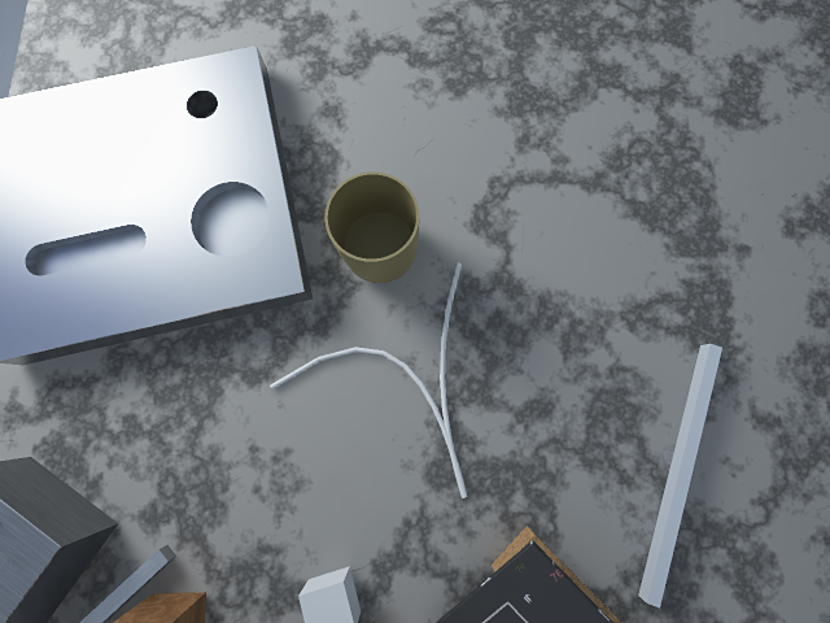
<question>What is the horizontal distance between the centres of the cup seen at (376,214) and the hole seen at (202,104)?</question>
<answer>approximately 160 mm</answer>
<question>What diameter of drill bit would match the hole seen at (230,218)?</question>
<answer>approximately 54 mm</answer>
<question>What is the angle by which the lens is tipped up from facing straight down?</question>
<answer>approximately 10°</answer>
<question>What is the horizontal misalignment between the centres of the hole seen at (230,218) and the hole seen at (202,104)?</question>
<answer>approximately 89 mm</answer>
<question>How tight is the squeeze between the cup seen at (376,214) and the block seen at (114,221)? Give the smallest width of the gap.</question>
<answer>approximately 27 mm</answer>
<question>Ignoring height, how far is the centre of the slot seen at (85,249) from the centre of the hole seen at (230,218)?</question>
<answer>approximately 98 mm</answer>
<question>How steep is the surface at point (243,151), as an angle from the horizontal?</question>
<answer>approximately 0°</answer>
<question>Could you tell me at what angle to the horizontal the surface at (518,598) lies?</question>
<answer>approximately 20°</answer>
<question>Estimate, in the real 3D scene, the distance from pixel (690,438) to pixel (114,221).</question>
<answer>approximately 409 mm</answer>
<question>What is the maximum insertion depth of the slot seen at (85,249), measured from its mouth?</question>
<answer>approximately 9 mm</answer>
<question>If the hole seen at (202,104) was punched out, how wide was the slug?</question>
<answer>approximately 23 mm</answer>
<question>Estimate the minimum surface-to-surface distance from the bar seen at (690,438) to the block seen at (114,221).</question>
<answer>approximately 267 mm</answer>
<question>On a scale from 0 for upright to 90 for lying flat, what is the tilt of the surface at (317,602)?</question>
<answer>approximately 90°</answer>
